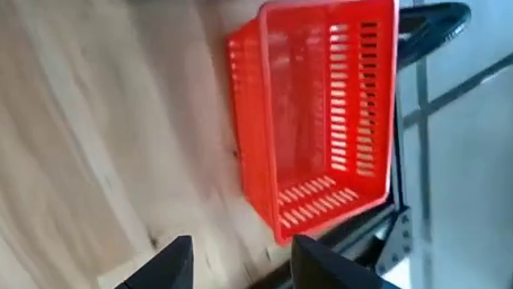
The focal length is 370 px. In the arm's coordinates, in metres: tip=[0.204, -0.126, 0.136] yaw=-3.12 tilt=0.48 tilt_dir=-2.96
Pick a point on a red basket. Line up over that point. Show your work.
Red basket: at (318, 108)
Going straight down, the gripper lands at: (119, 159)
Gap right in the image: about 0.172 m
Gap up in the image: about 0.027 m
Image right, in the arm's axes = (cos(yaw), sin(yaw)) = (cos(-3.12), sin(-3.12)) = (-1.000, -0.022)
Image up, in the arm's axes = (-sin(yaw), cos(yaw)) = (0.022, -1.000)
Move = gap right * image right + gap up * image up = 0.172 * (-1.000, -0.022) + 0.027 * (0.022, -1.000) = (-0.171, -0.031) m
New position = tip + move = (0.204, -0.126) + (-0.171, -0.031) = (0.033, -0.157) m
Distance to move = sqrt((-0.171)^2 + (-0.031)^2) = 0.174 m
Lined up already (within 0.02 m)? 0.174 >= 0.02, so no
